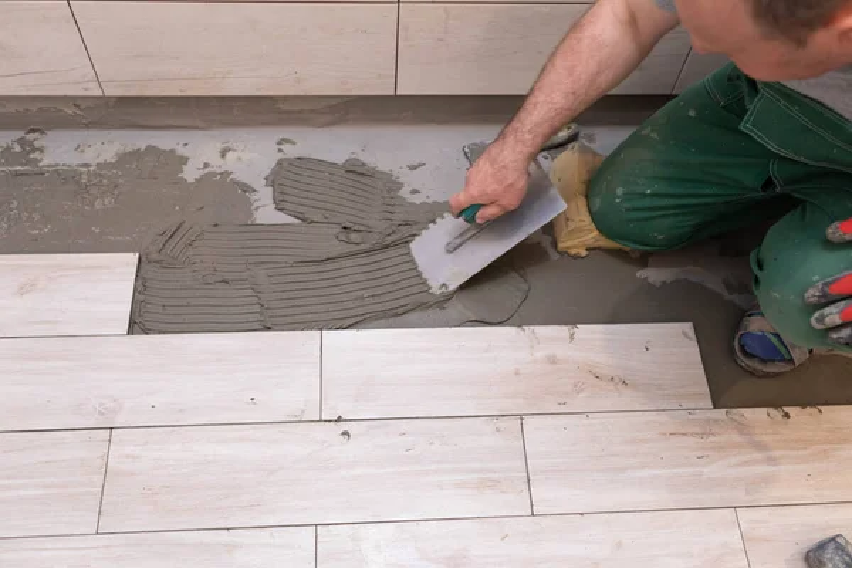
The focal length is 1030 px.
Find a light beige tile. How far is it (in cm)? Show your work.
Pixel: (314, 474)
Opposite edges: (110, 483), (523, 466)
Size in pixels = √((523 − 110)² + (483 − 466)²) = 413 px
Real size ≈ 62.1 cm
Depth = focal length × real size ÷ size in pixels = 1030 × 62.1 ÷ 413 = 154.9 cm
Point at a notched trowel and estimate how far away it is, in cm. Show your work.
Pixel: (484, 240)
Opposite edges: (421, 271), (557, 190)
Size in pixels = √((557 − 421)² + (271 − 190)²) = 158 px
Real size ≈ 25.6 cm
Depth = focal length × real size ÷ size in pixels = 1030 × 25.6 ÷ 158 = 166.9 cm
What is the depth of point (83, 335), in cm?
162.1
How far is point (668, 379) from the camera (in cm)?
165.1
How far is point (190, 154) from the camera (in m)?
1.821
